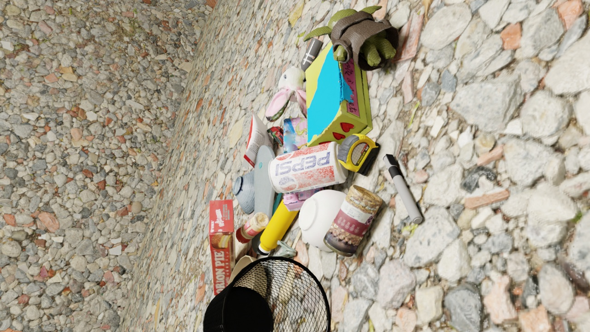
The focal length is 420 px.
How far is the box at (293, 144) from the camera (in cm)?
89.8
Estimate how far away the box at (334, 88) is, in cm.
85.7
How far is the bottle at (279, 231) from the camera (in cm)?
94.2
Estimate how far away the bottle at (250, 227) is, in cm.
99.9
